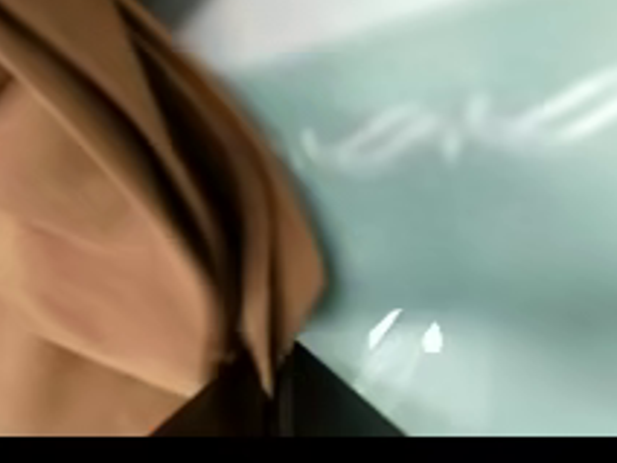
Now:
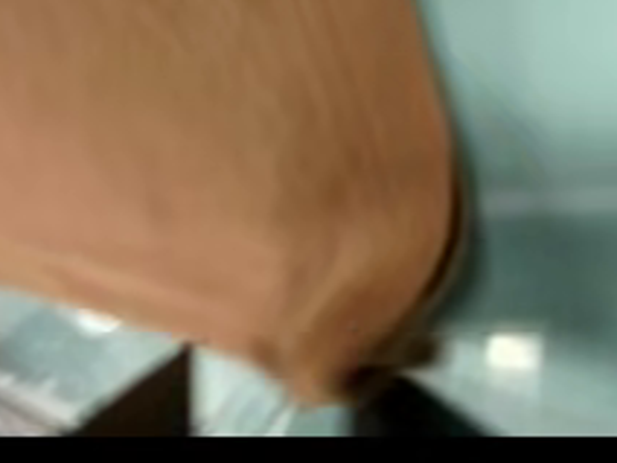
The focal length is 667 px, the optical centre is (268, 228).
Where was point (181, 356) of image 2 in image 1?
on the gripper
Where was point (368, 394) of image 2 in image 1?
on the gripper
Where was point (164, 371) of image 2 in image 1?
on the gripper
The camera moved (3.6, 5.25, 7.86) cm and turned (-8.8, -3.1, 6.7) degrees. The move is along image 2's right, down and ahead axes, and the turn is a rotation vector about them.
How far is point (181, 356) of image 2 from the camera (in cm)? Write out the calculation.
In image 1: it moves with the camera, so can't triangulate
Depth: about 17.7 cm
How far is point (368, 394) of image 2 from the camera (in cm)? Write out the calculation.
In image 1: it moves with the camera, so can't triangulate
Depth: about 16.1 cm
